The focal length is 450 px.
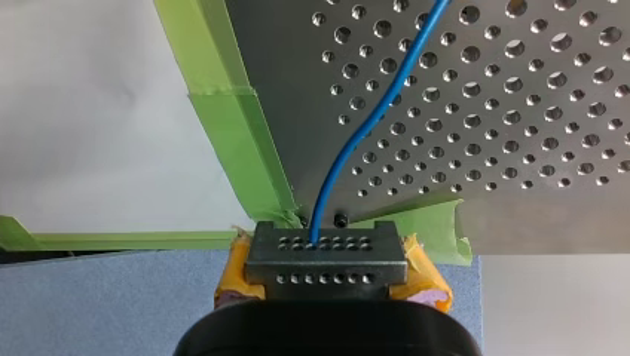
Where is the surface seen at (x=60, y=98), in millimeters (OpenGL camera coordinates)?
(-172, 62, -300)

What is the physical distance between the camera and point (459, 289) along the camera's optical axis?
405 millimetres

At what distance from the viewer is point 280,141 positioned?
28.7cm

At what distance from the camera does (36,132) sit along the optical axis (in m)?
0.330

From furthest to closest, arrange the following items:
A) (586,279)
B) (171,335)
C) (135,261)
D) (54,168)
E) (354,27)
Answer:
(171,335) > (135,261) > (586,279) > (54,168) > (354,27)

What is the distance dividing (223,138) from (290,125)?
0.049m

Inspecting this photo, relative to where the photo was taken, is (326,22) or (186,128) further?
(186,128)

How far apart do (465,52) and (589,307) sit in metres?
0.301

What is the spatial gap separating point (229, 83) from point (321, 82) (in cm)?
5.5

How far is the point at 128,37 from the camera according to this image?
25.6 centimetres

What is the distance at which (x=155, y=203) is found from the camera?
14.27 inches

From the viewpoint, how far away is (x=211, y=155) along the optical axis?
1.015ft

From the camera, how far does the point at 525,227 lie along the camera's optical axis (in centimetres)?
30.0

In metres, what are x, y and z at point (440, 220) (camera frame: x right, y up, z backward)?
(0.082, -0.020, -0.297)

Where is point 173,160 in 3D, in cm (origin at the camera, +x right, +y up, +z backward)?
(-10.3, 2.1, -32.1)

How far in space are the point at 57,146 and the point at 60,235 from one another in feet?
0.415

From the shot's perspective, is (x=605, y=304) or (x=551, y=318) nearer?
(x=605, y=304)

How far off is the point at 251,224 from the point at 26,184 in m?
0.197

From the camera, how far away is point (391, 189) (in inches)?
11.90

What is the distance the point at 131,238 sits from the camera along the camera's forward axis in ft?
1.334

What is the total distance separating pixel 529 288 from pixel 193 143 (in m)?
0.318

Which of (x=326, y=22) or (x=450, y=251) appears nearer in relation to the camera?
(x=326, y=22)

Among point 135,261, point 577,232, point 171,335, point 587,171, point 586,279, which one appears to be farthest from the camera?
point 171,335
